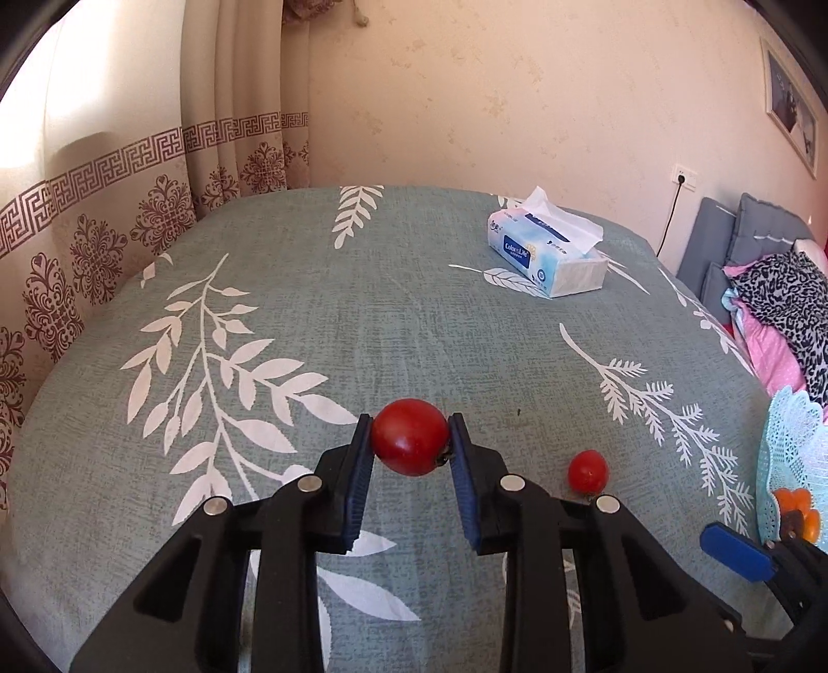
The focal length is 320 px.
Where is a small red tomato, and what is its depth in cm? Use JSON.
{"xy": [409, 433], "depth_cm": 10.5}
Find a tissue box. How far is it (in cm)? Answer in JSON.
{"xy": [530, 244], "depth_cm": 29.9}
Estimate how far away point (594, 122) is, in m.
0.80
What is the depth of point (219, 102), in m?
0.36
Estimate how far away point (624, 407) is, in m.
0.20
